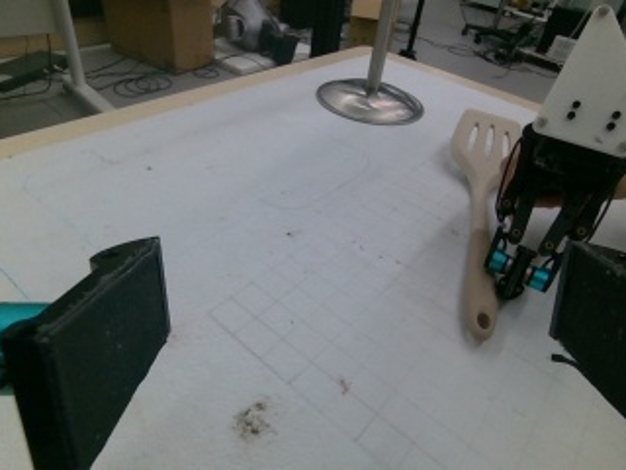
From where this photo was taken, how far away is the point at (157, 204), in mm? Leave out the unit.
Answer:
351
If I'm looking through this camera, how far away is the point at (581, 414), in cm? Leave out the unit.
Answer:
24.6
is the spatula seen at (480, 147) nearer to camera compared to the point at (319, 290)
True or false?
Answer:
False
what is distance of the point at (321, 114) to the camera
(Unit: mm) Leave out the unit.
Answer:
530
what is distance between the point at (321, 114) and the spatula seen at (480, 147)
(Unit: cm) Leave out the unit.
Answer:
19.4
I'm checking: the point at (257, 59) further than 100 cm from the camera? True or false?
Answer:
True
